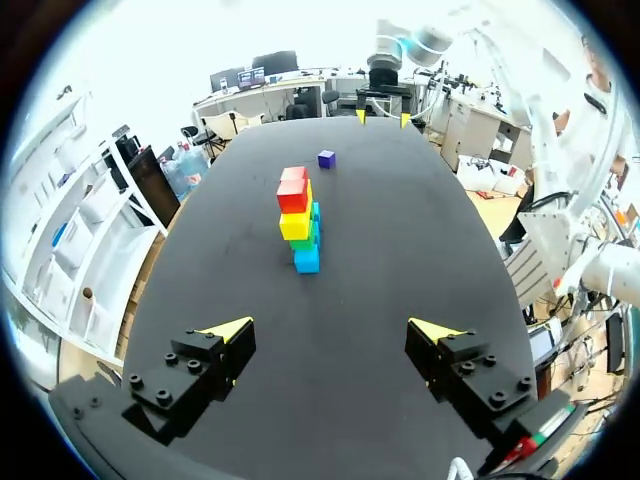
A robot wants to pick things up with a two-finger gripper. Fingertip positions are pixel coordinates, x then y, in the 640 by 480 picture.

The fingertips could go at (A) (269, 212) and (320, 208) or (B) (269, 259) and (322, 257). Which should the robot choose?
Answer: A

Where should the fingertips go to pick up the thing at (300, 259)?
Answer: [[274, 207], [315, 205]]

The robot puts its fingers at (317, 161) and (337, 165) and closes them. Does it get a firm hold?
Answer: Yes

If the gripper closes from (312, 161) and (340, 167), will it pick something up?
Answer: Yes

